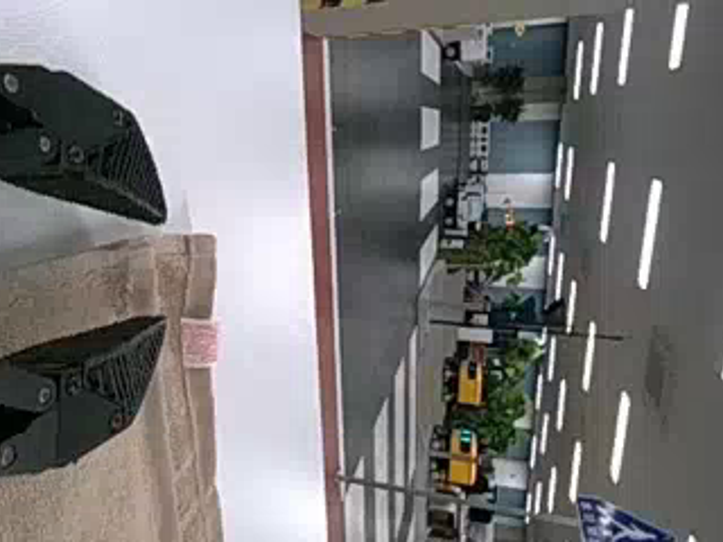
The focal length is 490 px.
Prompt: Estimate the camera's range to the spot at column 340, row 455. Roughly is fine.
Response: ~355 centimetres

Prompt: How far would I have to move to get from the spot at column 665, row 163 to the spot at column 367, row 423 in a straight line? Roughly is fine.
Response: ~435 centimetres

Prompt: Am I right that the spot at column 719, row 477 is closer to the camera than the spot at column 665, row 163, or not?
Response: yes

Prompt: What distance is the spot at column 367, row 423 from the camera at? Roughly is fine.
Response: ~425 centimetres

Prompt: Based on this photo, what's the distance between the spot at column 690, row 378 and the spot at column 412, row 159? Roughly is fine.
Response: ~354 centimetres

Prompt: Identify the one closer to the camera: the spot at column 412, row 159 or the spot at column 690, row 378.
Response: the spot at column 690, row 378

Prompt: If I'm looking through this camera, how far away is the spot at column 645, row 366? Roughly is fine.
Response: ~579 centimetres

